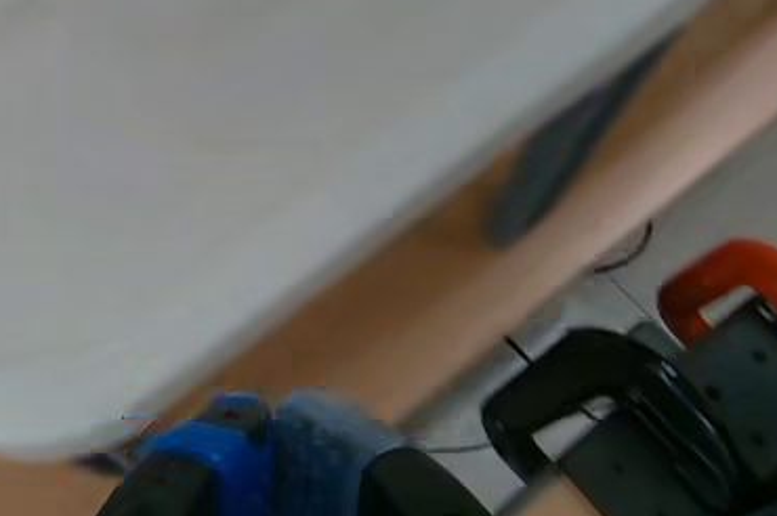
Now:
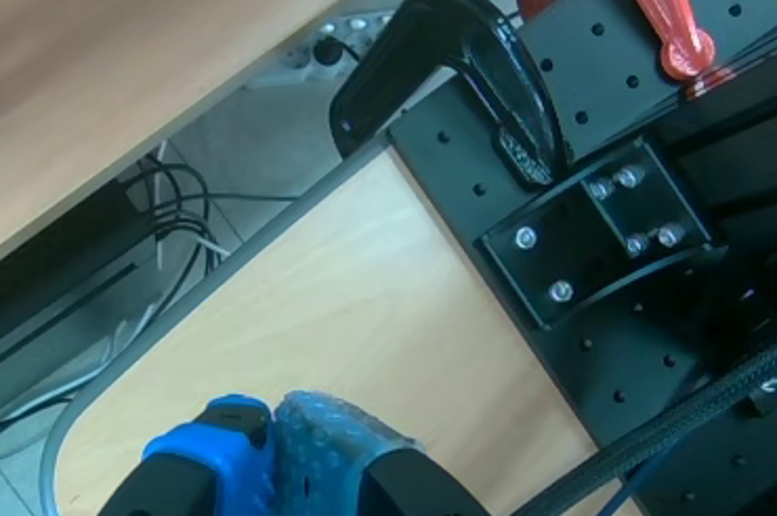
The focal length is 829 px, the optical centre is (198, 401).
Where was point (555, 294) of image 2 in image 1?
out of view
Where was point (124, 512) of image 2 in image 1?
on the gripper
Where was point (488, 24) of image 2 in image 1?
[654, 371]
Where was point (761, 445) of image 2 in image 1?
out of view
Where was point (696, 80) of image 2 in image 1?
out of view
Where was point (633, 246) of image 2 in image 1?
out of view
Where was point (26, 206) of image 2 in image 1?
out of view
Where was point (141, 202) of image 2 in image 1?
hidden
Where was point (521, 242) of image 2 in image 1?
out of view
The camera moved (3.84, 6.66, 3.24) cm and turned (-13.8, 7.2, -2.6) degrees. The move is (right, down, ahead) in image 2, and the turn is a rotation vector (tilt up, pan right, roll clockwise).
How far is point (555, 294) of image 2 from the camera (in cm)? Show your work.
Same point in image 1: out of view, so can't triangulate
Depth ~ 38.2 cm
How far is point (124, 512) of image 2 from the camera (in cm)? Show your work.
Same point in image 1: it moves with the camera, so can't triangulate
Depth ~ 9.4 cm
